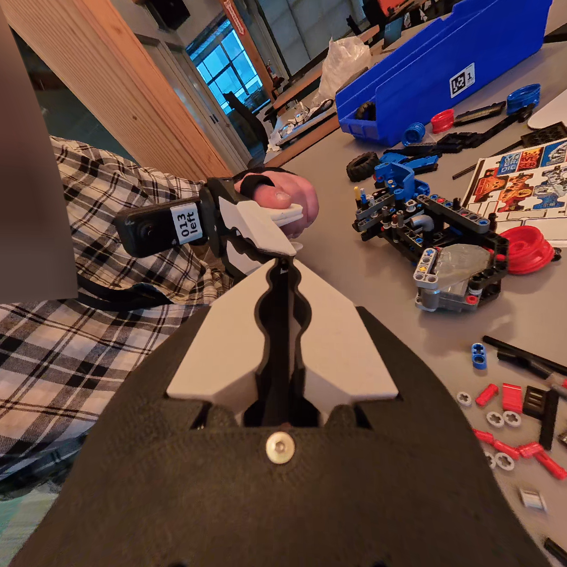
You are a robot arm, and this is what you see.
Depth estimate for the spot at pixel (217, 18), please.
A. 2.822 m
B. 4.449 m
B. 4.449 m
Depth estimate for the spot at pixel (485, 185), please.
A. 0.509 m
B. 0.132 m
C. 0.067 m
D. 0.259 m
D. 0.259 m
Depth estimate for the spot at pixel (402, 394), please.
A. 0.010 m
B. 0.018 m
C. 0.034 m
D. 0.064 m
D. 0.064 m
Depth estimate for the spot at pixel (208, 398), please.
A. 0.063 m
B. 0.111 m
A. 0.063 m
Depth estimate for the spot at pixel (531, 447), please.
A. 0.063 m
B. 0.033 m
C. 0.233 m
D. 0.121 m
D. 0.121 m
Depth estimate for the spot at pixel (321, 169), please.
A. 0.576 m
B. 1.222 m
A. 0.576 m
